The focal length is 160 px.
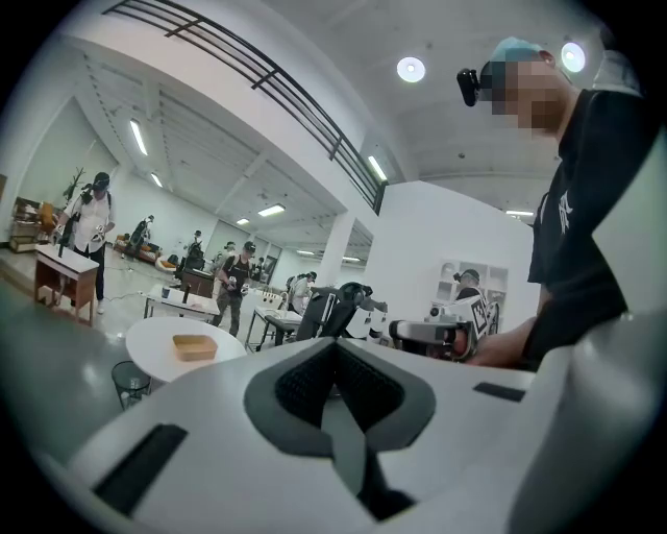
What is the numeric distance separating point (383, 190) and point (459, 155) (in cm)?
296.3

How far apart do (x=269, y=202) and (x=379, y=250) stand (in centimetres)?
287.5

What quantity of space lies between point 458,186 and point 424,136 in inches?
84.88

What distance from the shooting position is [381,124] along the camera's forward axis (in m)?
3.033

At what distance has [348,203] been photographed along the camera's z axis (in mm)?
2469

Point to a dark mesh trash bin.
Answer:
(128, 377)

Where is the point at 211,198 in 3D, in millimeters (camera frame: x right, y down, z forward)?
(-4054, -2159, 4196)

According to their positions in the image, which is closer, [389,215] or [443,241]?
[443,241]

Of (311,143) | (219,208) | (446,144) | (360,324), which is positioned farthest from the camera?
(219,208)

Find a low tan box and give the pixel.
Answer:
[195,346]

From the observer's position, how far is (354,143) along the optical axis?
286.9 centimetres

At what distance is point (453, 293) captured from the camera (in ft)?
5.833

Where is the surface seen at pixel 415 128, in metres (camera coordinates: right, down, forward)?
(2.261, -3.763, 3.272)

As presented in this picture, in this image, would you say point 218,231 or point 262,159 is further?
point 218,231

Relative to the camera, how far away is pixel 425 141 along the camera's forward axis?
352.7 centimetres

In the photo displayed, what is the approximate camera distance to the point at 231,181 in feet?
9.667

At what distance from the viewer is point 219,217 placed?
5.065 meters

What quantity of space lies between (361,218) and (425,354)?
2.765 m

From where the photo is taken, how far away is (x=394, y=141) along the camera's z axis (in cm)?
354.3
